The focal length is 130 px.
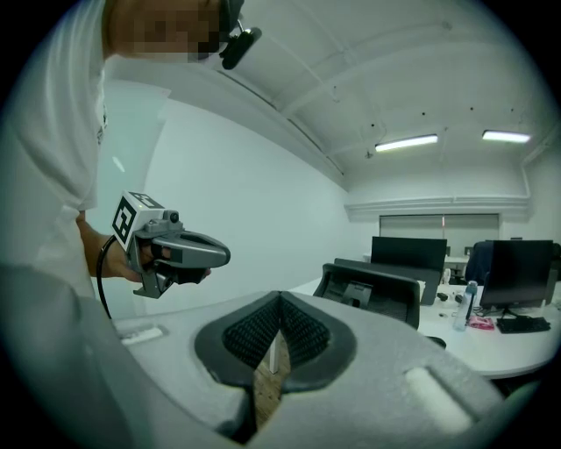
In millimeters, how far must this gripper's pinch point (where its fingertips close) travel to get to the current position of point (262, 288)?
1818

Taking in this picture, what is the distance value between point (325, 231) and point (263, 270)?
1726 millimetres

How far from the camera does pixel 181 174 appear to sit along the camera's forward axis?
1101 millimetres

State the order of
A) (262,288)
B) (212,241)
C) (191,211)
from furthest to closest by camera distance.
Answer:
(262,288) > (191,211) > (212,241)

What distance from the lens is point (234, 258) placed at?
1.477 meters

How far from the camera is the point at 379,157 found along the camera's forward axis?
3026mm

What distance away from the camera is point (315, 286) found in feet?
3.735

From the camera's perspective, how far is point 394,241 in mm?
900

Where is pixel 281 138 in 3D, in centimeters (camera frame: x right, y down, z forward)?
(-0.5, -167.6, 228.5)

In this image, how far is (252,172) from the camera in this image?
1.668 m

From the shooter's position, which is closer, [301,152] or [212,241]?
[212,241]

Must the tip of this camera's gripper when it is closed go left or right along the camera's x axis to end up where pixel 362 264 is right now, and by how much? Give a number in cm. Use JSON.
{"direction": "right", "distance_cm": 67.6}

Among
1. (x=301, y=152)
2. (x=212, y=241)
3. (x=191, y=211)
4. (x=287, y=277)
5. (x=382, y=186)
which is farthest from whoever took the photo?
(x=382, y=186)

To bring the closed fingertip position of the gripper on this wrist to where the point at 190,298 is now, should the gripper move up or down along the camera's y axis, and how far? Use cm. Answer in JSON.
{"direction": "down", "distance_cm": 70.6}

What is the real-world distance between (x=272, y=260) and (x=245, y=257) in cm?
41.9

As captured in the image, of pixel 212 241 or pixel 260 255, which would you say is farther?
pixel 260 255

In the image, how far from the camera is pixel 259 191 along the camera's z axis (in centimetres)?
173.6

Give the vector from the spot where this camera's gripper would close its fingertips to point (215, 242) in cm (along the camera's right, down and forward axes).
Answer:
(-10.1, -2.5, 9.3)

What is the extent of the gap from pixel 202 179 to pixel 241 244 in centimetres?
86.1

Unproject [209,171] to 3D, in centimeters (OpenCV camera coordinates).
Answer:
(-80.0, -60.0, 129.7)

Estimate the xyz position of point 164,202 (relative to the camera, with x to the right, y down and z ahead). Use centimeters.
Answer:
(-111.5, -22.1, 99.5)

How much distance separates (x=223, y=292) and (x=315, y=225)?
197.2cm

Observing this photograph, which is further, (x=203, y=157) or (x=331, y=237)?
(x=331, y=237)

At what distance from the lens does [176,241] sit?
159 mm

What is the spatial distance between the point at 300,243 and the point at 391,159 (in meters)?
3.655

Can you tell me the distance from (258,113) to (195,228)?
220.4 cm

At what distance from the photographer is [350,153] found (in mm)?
3273
